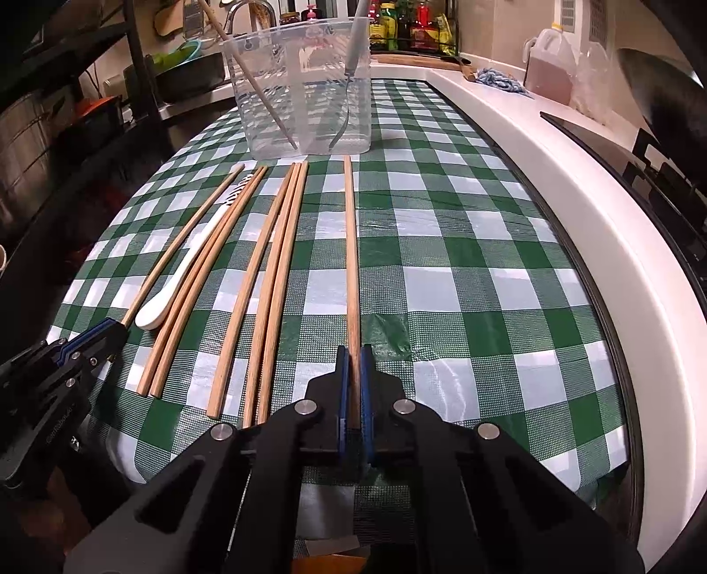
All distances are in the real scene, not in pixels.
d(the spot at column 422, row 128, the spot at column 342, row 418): 0.370 m.
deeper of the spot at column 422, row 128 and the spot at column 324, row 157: The spot at column 422, row 128.
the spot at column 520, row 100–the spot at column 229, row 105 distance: 0.741 m.
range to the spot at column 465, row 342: 0.133 m.
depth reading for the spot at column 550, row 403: 0.105 m.
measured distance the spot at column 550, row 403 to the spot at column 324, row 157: 0.291 m.
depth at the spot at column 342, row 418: 0.078 m.
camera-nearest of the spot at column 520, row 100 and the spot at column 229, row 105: The spot at column 520, row 100.
